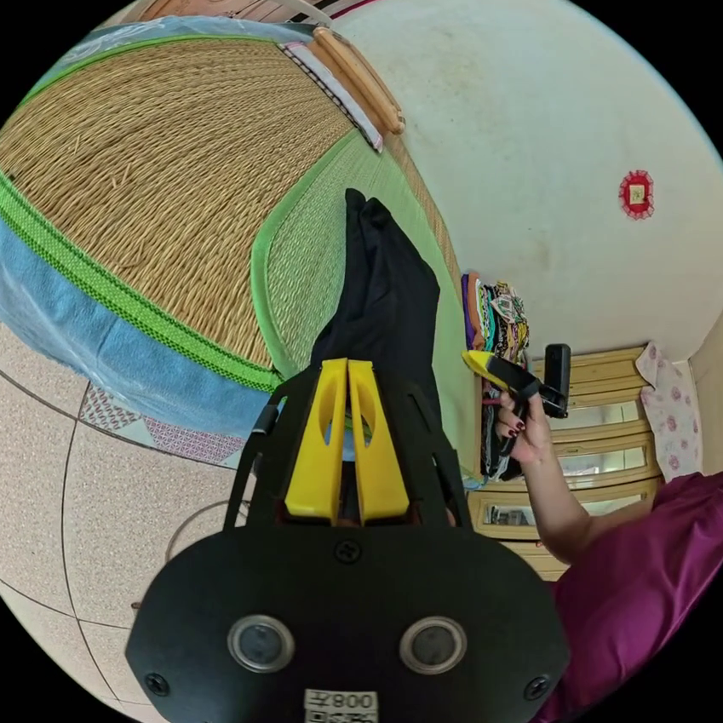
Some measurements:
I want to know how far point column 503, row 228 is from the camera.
Around 127.1 centimetres.

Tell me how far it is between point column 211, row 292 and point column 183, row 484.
Straight line: 89.5 centimetres.

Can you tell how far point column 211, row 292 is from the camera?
It's roughly 17.7 centimetres from the lens.

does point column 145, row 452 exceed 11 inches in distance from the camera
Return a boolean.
true

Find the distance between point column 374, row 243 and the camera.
I'd say 37.9 centimetres.

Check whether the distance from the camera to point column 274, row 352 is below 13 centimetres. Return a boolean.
false

